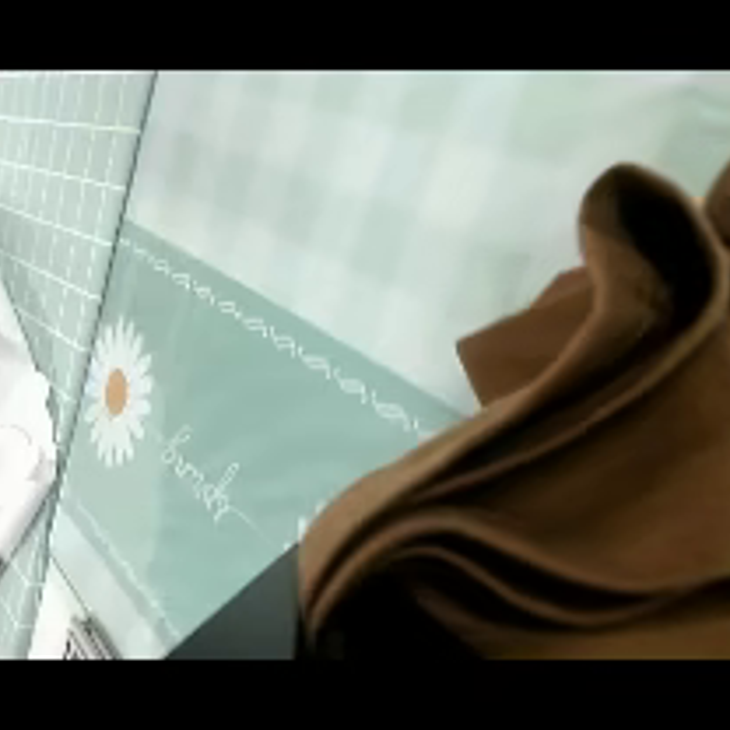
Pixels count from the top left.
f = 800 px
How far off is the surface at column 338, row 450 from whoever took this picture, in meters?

0.44

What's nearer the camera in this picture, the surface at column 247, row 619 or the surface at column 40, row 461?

surface at column 247, row 619

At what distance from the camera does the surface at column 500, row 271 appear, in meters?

0.38

